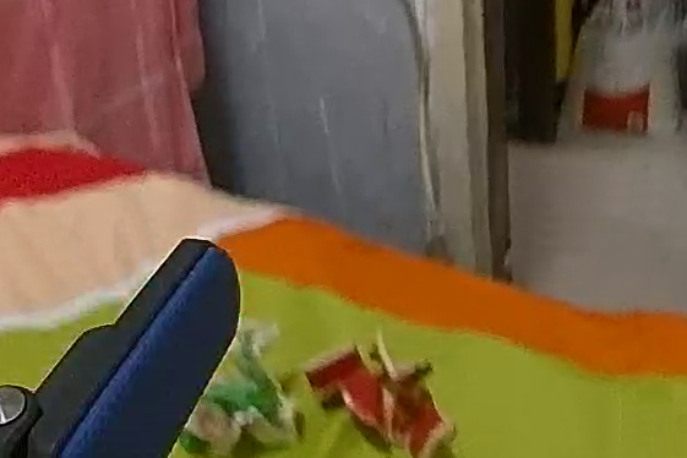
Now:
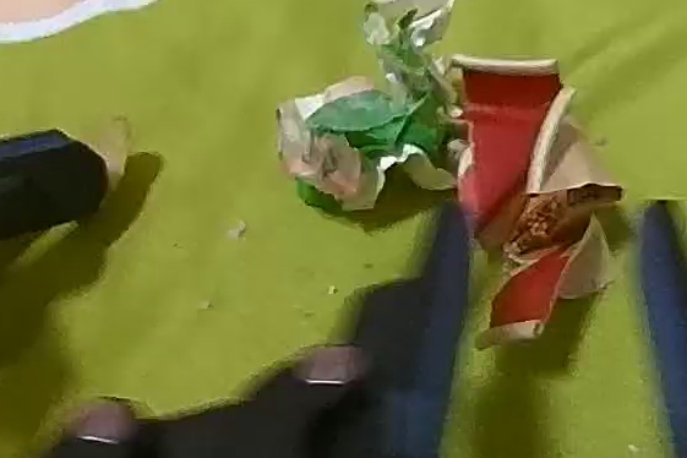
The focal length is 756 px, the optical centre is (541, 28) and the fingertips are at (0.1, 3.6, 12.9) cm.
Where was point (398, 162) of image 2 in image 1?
[248, 421]
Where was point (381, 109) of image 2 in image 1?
[236, 386]
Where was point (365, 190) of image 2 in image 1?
[227, 438]
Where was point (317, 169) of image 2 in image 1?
[196, 421]
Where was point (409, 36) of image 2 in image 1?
[251, 346]
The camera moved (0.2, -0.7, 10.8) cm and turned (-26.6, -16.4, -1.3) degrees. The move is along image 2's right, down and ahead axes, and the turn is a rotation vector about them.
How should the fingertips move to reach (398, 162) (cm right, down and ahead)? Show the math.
Same point in image 1: (248, 421)
Lens distortion: too large to triangulate
Estimated depth ≈ 15.3 cm
Right of the camera = (x − centre x) × depth ÷ focal length = (398 − 541) × 15.3 ÷ 756 = -2.9 cm
Down from the camera = (y − centre y) × depth ÷ focal length = (162 − 28) × 15.3 ÷ 756 = 2.7 cm
From the fingertips = (right, down, depth) − fingertips = (-2.9, 2.7, 15.3) − (0.1, 3.6, 12.9) = (-3.0, -0.9, 2.4) cm
Between the fingers? no
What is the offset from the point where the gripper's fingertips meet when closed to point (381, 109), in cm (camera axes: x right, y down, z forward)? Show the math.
Same point in image 1: (236, 386)
Lens distortion: too large to triangulate
Estimated depth ≈ 15.2 cm
Right of the camera = (x − centre x) × depth ÷ focal length = (381 − 541) × 15.2 ÷ 756 = -3.2 cm
Down from the camera = (y − centre y) × depth ÷ focal length = (109 − 28) × 15.2 ÷ 756 = 1.6 cm
From the fingertips = (right, down, depth) − fingertips = (-3.2, 1.6, 15.2) − (0.1, 3.6, 12.9) = (-3.3, -2.0, 2.3) cm
Between the fingers? no
